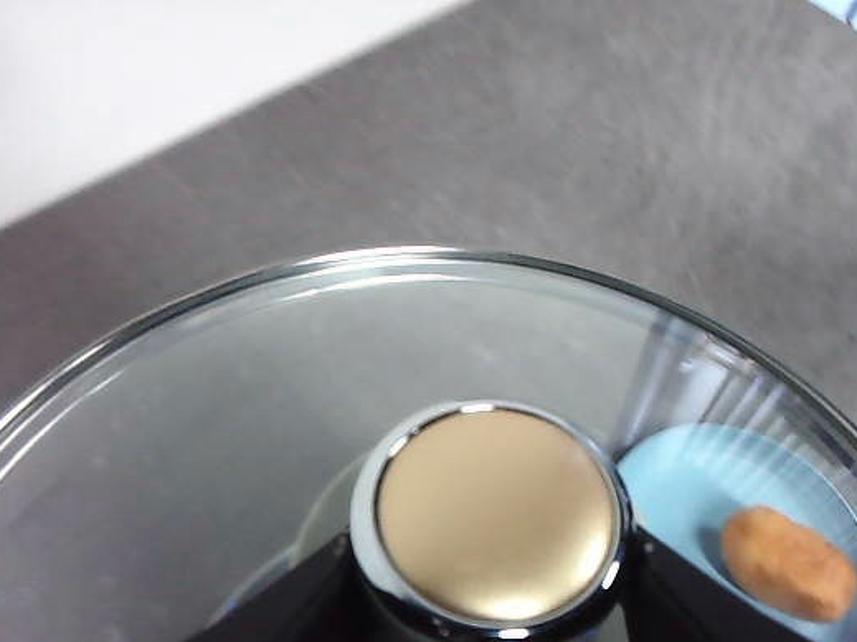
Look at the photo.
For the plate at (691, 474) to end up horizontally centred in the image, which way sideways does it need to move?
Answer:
left
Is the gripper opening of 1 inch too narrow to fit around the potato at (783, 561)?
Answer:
Yep.
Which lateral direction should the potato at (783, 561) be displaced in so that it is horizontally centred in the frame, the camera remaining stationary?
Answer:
left
